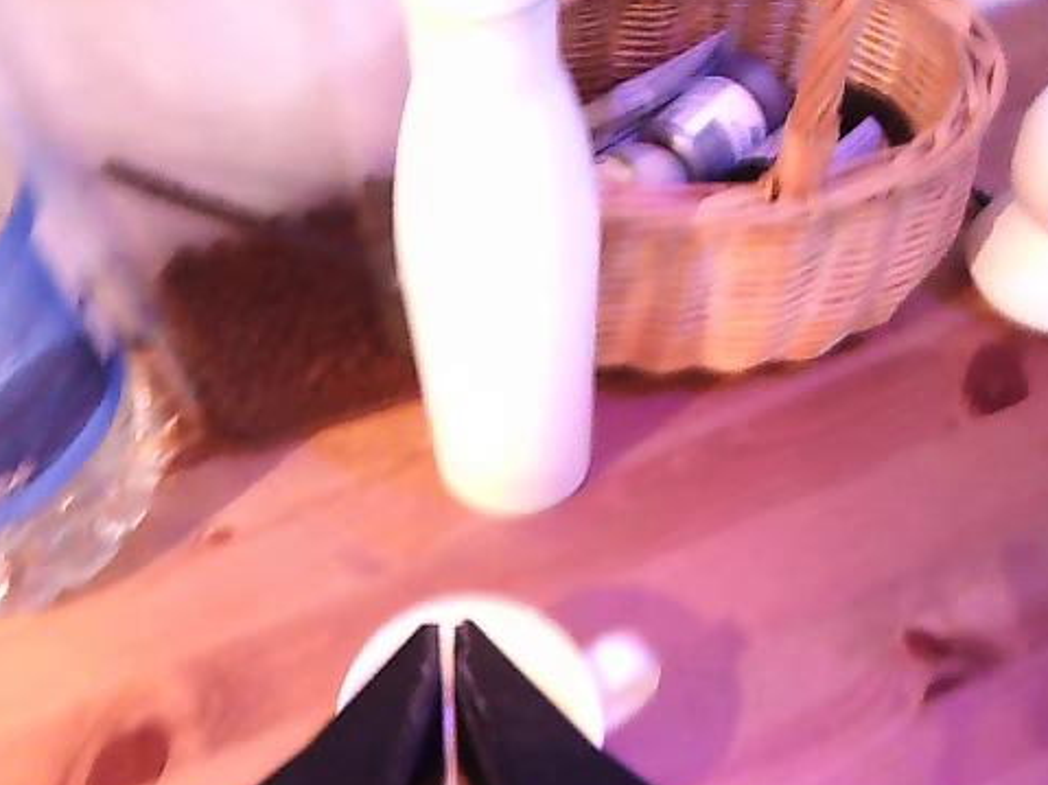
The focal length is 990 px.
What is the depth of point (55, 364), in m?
0.35
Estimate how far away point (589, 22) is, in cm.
47.2
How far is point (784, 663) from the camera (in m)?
0.38
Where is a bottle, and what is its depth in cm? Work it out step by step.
Position in the image: (497, 235)
Endpoints: (394, 210), (595, 204)
Size in pixels = √((595 − 394)² + (210 − 204)²) = 201 px
True size ≈ 6.1 cm
Depth = focal length × true size ÷ size in pixels = 990 × 6.1 ÷ 201 = 30.0 cm
